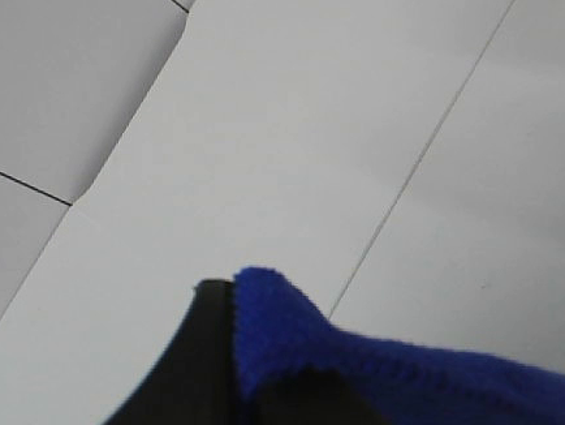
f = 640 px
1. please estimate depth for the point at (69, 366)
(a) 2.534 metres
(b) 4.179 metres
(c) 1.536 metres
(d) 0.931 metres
d
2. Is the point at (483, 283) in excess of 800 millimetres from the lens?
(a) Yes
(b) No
b
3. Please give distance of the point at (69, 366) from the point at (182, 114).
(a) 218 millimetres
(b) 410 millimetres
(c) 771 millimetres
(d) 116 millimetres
b
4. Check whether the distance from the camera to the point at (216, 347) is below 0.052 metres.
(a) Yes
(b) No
b
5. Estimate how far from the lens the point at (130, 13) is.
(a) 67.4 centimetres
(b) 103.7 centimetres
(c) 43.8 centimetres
b
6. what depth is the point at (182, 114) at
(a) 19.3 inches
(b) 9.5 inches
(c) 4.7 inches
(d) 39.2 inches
d
